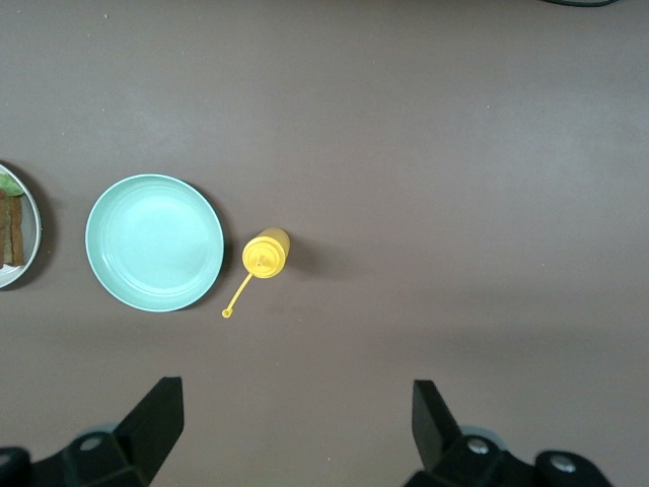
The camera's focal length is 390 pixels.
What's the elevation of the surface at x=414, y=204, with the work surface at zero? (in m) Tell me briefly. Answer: It's 0.000 meters up.
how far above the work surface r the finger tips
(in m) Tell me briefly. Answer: The tips are 0.420 meters up.
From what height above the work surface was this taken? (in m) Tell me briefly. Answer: It's 0.573 meters up.
